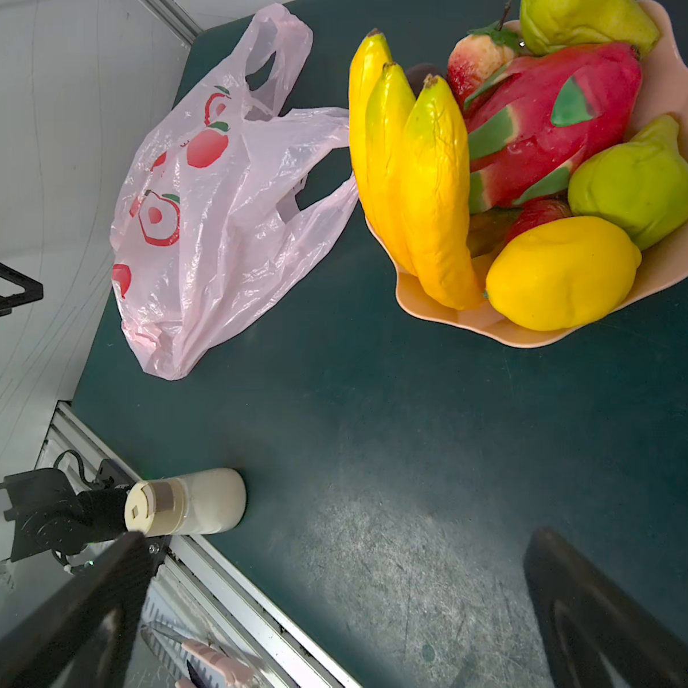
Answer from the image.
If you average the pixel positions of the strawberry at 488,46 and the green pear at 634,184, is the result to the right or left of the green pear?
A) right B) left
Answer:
B
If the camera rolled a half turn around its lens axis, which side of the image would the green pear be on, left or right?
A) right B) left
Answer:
B
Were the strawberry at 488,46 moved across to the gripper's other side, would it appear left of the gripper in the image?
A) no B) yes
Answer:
B
